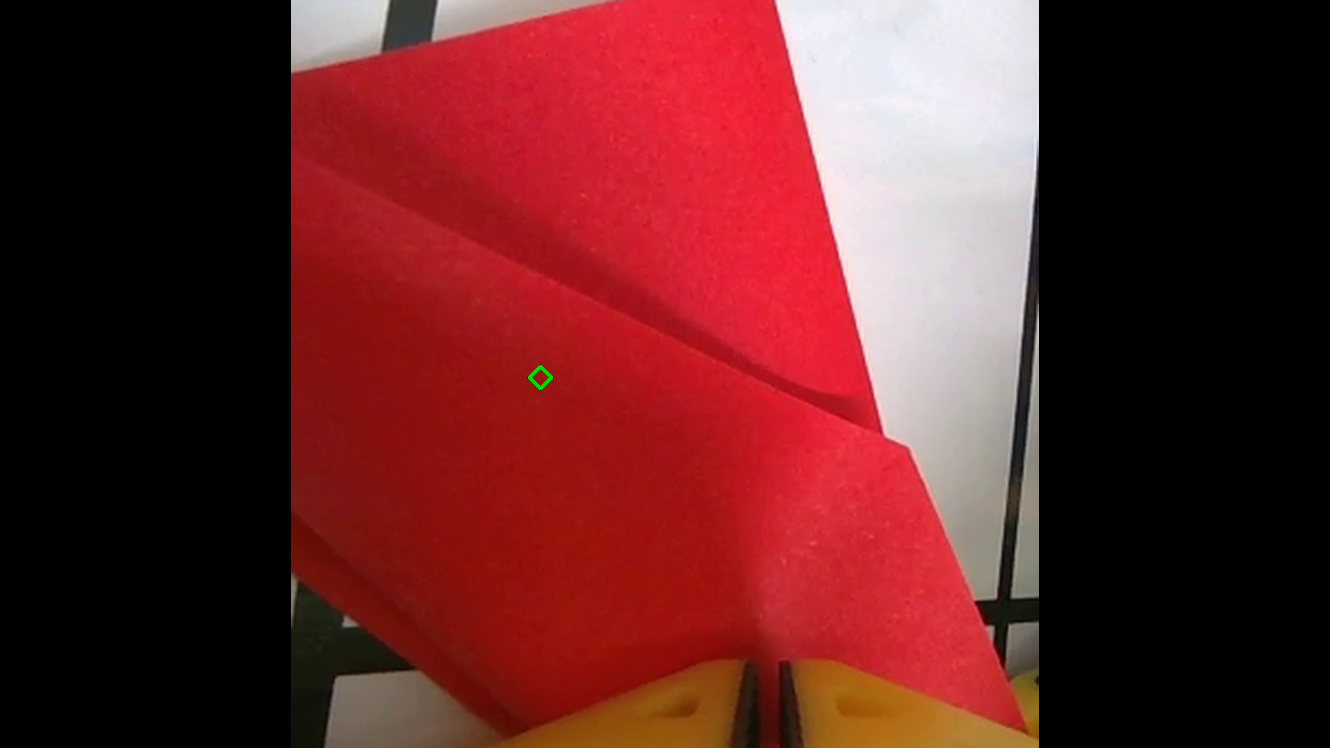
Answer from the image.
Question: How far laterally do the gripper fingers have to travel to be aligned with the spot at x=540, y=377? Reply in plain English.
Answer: Probably 0.020 meters left.

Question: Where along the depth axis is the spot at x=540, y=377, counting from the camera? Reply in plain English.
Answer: About 0.076 meters from the camera.

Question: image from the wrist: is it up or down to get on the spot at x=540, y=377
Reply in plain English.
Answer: Go up to aim at the spot at x=540, y=377.

